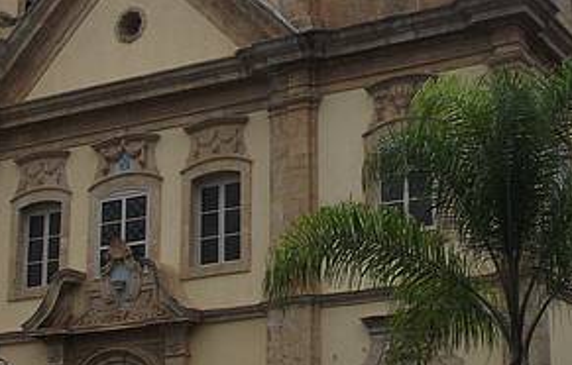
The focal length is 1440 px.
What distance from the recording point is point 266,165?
25.6m

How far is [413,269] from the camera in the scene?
16697 millimetres

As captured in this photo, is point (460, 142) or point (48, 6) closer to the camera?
point (460, 142)

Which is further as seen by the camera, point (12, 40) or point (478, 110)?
point (12, 40)

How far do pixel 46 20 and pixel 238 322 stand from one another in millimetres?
7988

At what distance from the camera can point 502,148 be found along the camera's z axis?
16.0 meters

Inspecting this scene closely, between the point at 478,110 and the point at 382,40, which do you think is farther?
the point at 382,40

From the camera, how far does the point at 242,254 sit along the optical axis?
25.3 m

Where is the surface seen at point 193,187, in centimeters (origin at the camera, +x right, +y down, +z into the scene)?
(-168, 9, 2630)

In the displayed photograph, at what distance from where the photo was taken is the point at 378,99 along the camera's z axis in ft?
80.9

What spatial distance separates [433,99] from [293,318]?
8399 millimetres

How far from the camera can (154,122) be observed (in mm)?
27096

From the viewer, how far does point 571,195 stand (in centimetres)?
1621

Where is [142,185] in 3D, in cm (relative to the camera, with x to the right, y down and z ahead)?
(-266, 5, 2684)

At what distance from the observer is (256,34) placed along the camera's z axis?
2630cm

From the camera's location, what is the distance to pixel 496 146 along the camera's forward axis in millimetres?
16006

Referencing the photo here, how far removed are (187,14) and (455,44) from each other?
19.1 ft

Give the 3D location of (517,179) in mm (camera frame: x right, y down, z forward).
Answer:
(2584, -33, 16022)

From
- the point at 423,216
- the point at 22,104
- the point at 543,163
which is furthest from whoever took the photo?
the point at 22,104

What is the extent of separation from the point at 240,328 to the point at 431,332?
922 cm

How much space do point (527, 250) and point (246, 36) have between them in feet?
36.9

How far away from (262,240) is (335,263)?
27.4 feet

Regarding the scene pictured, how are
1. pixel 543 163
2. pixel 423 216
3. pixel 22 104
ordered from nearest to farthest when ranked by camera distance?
pixel 543 163 < pixel 423 216 < pixel 22 104
